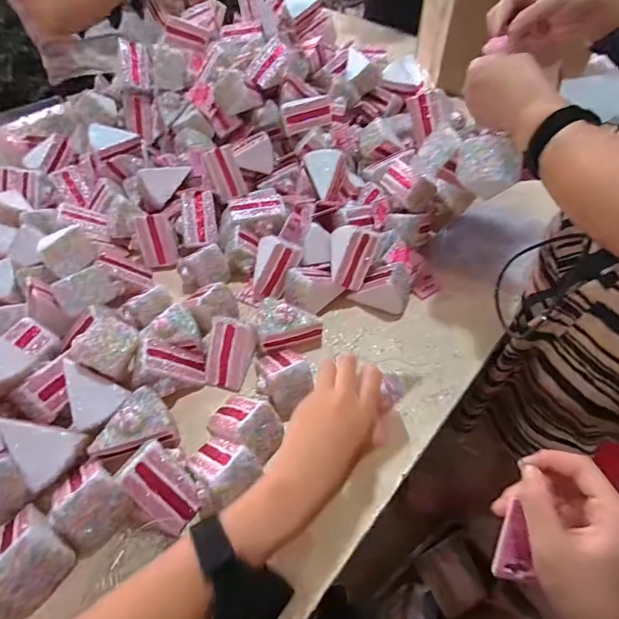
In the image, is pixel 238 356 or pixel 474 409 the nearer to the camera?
pixel 238 356

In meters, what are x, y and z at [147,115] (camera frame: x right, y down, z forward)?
(-0.325, -0.387, 0.784)

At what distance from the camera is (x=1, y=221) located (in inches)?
26.56

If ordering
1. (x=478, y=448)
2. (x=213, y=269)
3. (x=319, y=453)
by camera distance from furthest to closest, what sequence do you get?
(x=478, y=448) > (x=213, y=269) > (x=319, y=453)

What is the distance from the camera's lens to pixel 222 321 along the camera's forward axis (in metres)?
0.50

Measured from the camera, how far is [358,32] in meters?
1.33

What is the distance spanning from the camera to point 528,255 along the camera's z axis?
58.5cm

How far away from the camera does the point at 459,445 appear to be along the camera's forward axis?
114.7 centimetres

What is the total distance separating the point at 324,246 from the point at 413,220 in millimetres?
147

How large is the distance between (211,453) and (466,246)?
0.51 metres

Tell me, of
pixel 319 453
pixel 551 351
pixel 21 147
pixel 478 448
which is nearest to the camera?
pixel 319 453

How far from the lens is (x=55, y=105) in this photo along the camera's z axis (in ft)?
3.28

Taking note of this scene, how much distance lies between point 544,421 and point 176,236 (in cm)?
63.3

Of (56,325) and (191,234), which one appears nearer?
(56,325)

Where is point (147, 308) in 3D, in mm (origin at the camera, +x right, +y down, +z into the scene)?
(-220, -1, 534)

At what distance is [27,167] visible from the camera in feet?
2.46

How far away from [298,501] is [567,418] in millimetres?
418

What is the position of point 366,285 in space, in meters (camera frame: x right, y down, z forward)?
(0.084, -0.036, 0.585)

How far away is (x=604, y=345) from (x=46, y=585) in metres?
0.63

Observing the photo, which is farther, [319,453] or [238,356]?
[238,356]

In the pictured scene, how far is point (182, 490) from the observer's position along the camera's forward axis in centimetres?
41.5

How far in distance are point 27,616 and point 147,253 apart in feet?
1.49

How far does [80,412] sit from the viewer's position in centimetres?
44.3
